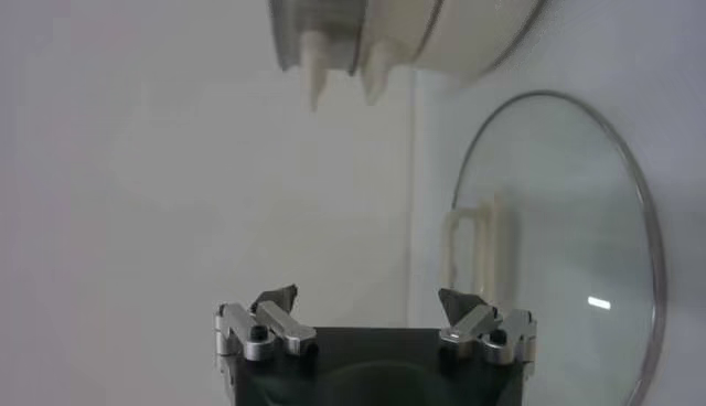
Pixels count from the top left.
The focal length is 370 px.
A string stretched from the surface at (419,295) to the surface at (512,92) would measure 0.363m.
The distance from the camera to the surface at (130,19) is 0.616m.
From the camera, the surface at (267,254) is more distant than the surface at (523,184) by 0.340m.
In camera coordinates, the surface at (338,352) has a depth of 0.155m.
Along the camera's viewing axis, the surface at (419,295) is 0.596m out.
